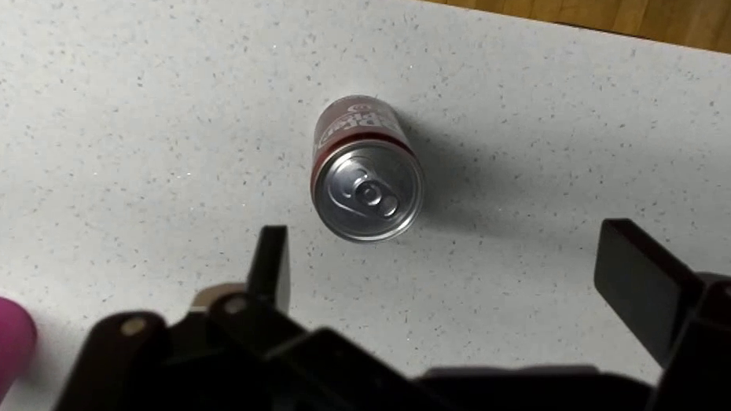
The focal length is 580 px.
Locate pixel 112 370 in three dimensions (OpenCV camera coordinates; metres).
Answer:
(-0.042, 0.028, 0.095)

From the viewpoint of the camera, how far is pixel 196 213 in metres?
0.383

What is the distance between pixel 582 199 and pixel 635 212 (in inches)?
1.55

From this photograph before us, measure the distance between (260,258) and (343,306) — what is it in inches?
11.30

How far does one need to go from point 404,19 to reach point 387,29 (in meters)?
0.012

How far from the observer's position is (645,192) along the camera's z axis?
401 mm

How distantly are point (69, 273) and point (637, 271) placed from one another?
36.7cm

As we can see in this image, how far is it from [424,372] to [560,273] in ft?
0.407

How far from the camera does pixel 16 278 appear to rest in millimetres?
389

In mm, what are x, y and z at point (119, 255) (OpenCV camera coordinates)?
(-169, 34, 389)

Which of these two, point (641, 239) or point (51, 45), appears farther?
point (51, 45)

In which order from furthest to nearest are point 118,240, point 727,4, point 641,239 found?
point 727,4 → point 118,240 → point 641,239

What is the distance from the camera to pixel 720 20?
1.155 metres

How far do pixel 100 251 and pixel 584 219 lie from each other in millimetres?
333

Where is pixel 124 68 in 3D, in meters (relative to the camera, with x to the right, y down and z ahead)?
(-0.150, -0.085, 0.348)

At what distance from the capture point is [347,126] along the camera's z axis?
0.290 meters

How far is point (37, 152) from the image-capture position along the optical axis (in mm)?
361

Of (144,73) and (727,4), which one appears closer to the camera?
(144,73)

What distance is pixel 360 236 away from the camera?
0.953 feet

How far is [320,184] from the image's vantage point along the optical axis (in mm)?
277

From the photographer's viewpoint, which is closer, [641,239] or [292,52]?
[641,239]

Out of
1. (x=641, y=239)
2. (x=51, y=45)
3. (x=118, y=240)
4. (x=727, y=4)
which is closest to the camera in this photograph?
(x=641, y=239)

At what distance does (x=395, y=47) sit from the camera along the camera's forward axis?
35.6cm
